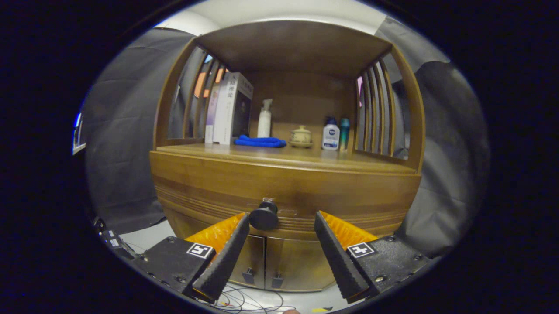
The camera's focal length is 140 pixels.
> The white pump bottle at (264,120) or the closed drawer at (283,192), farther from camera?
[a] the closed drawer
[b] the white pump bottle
[b] the white pump bottle
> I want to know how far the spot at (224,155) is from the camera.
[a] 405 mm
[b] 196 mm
[b] 196 mm
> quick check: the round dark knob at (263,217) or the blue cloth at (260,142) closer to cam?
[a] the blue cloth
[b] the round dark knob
[b] the round dark knob
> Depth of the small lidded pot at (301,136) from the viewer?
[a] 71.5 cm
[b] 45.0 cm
[b] 45.0 cm
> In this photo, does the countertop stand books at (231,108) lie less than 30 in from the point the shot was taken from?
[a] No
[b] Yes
[b] Yes
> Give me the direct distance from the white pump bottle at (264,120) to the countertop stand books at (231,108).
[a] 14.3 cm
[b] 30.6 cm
[a] 14.3 cm
